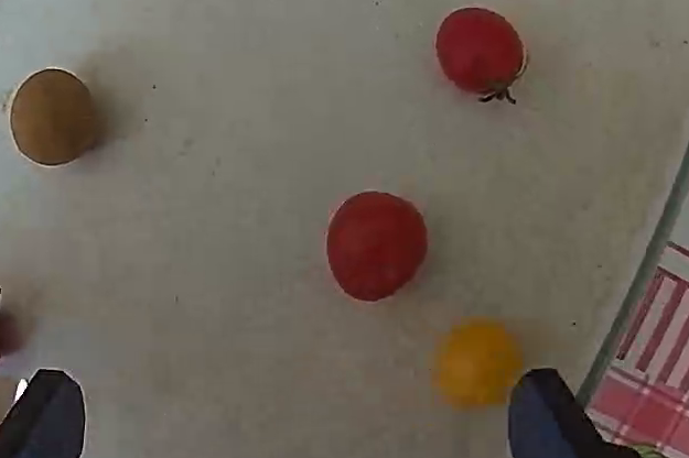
What would you say the width of the red tomato seen at (375, 244) is?
Answer: 0.022 m
Estimate depth: the red tomato seen at (375, 244).
Answer: 0.144 m
